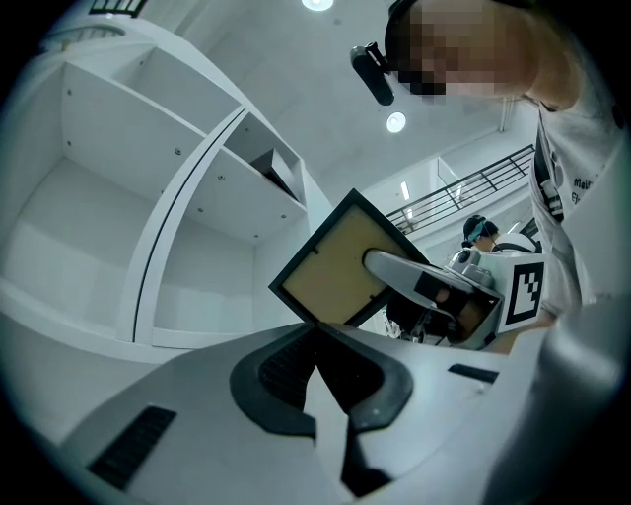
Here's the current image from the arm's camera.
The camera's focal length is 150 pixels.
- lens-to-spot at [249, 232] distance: 44.1 cm
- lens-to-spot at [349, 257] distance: 15.5 cm
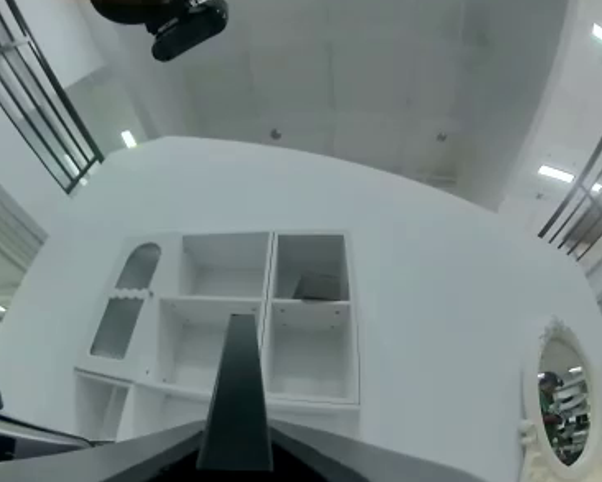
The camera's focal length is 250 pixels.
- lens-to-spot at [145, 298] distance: 82.2 cm
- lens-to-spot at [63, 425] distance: 62.2 cm
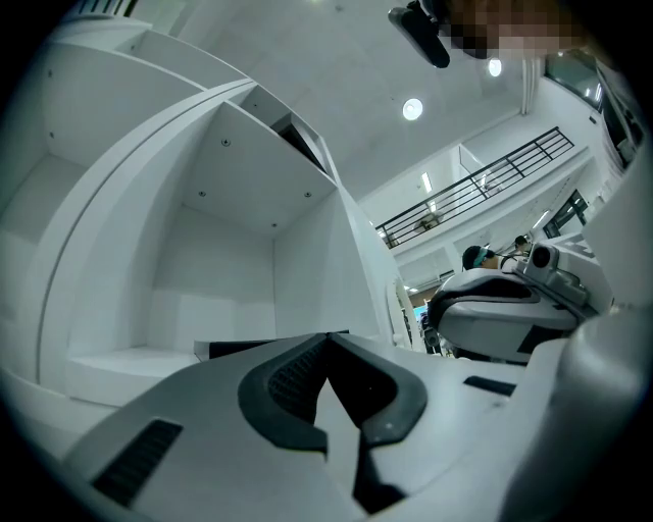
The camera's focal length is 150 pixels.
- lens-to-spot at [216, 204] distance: 28.5 cm
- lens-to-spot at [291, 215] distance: 36.9 cm
